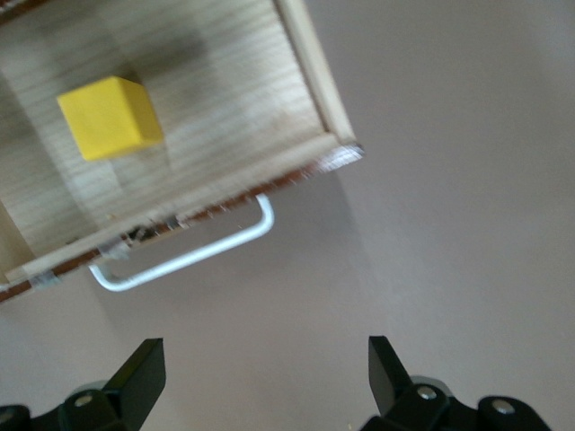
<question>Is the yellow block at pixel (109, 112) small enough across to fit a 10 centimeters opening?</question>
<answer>yes</answer>
